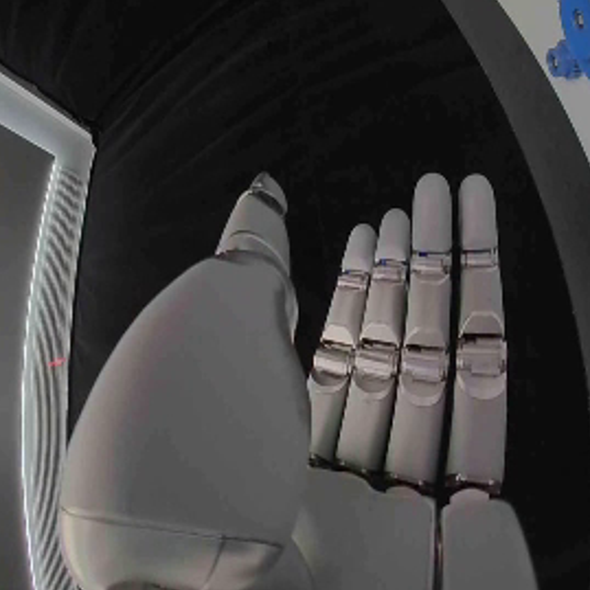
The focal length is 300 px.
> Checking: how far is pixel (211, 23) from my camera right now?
94 centimeters
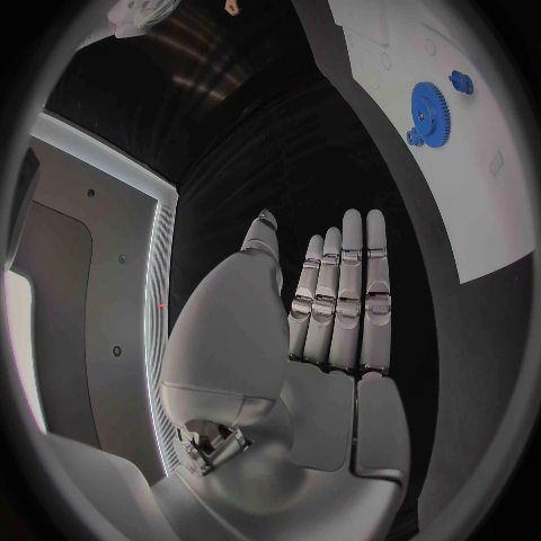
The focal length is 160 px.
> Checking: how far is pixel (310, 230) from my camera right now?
55 centimeters
